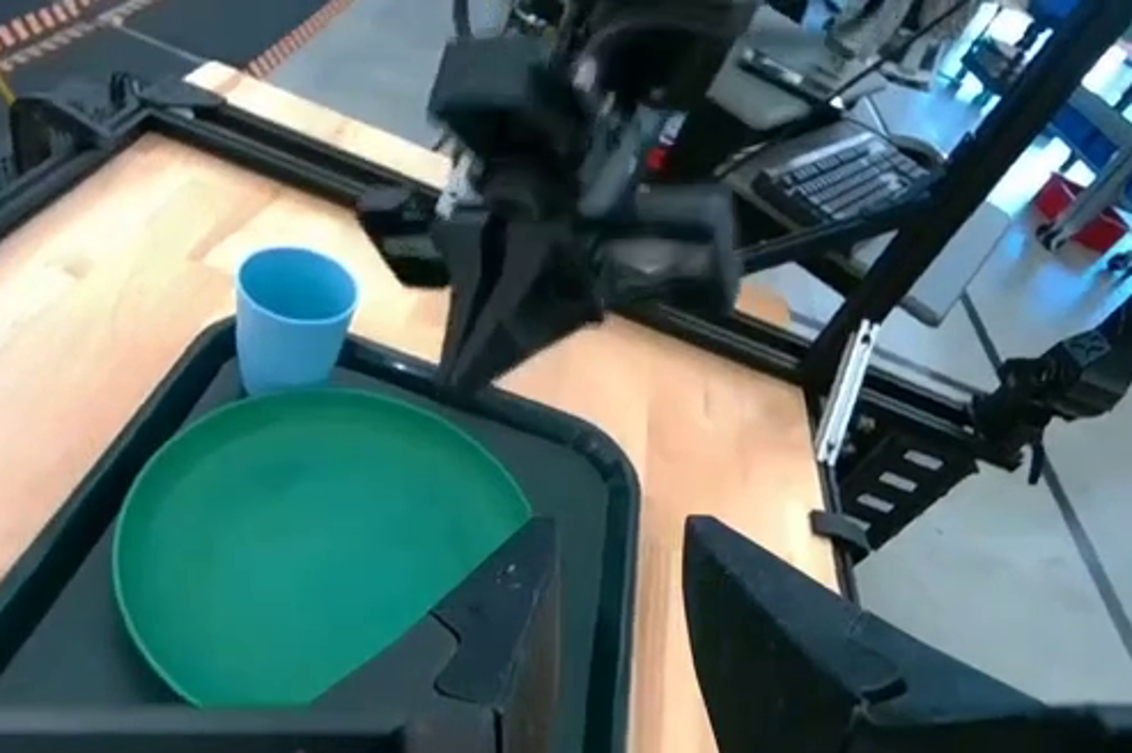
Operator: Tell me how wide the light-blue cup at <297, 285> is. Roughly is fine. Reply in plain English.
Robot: That'd be about 3 inches.
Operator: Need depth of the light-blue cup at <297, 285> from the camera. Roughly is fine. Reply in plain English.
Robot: About 20 inches.
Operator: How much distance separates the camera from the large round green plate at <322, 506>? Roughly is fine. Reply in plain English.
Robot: It's about 20 inches away.
